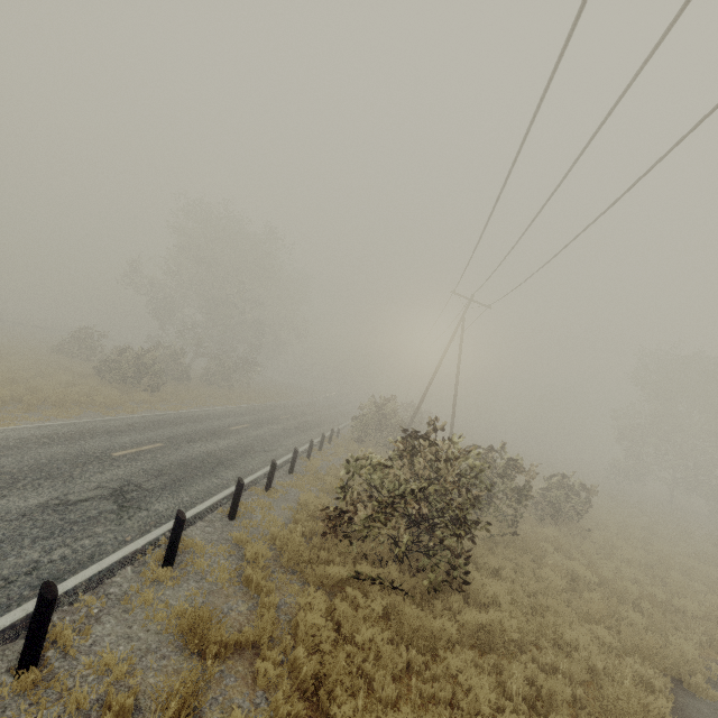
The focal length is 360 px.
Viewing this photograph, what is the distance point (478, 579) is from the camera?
8680mm

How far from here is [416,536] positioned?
30.2 feet

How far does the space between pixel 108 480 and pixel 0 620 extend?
15.6 ft

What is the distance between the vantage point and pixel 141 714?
4.11 m

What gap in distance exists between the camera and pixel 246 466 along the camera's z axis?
13.2m

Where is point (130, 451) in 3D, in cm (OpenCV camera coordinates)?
(-725, 294, 1140)

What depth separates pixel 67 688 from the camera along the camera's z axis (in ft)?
13.7

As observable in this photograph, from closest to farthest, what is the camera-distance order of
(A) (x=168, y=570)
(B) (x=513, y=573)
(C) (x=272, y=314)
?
(A) (x=168, y=570), (B) (x=513, y=573), (C) (x=272, y=314)

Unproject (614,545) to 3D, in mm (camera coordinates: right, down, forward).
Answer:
(10681, 7817, 15023)

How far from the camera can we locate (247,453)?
14.7 metres

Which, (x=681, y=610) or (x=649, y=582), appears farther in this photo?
(x=649, y=582)

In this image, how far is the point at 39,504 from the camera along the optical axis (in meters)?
7.25

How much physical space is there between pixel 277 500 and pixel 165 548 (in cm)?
425

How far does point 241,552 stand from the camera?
25.9 ft

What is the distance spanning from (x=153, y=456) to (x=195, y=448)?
2.04 m

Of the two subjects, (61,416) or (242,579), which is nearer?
(242,579)

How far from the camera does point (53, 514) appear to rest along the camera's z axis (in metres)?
7.05

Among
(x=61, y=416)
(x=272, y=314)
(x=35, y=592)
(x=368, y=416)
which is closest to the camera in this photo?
(x=35, y=592)

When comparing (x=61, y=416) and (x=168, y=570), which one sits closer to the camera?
(x=168, y=570)
